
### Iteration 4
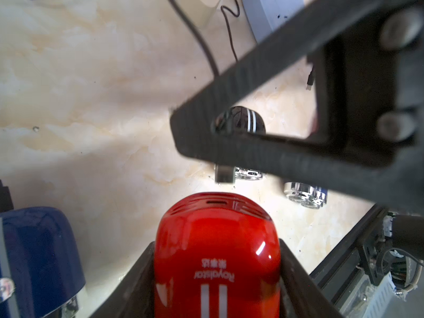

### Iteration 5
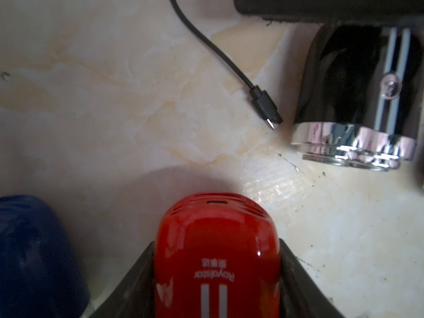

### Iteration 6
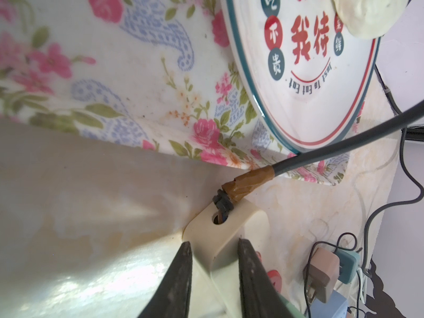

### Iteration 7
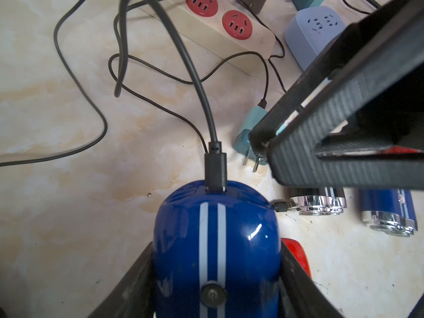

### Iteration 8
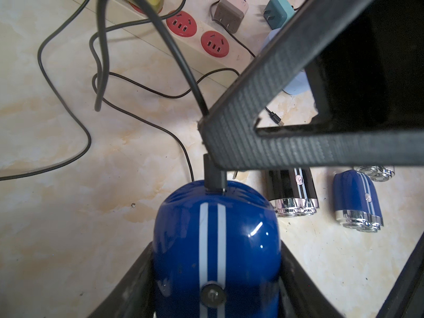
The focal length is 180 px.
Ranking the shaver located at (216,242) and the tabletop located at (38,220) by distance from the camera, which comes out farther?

the tabletop

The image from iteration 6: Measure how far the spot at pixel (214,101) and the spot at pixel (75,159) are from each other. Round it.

7 cm

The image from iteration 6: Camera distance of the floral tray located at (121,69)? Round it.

7 cm

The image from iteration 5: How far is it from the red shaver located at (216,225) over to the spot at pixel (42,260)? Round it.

7 cm

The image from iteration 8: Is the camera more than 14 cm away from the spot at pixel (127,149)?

yes

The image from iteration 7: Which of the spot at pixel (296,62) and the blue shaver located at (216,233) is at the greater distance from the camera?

the spot at pixel (296,62)

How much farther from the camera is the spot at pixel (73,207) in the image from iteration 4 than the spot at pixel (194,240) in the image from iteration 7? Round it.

6 cm

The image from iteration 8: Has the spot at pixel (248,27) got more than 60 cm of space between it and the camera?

no

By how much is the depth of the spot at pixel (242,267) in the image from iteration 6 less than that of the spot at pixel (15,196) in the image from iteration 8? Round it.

5 cm

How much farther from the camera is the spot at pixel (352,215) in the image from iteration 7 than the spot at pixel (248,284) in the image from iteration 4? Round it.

15 cm

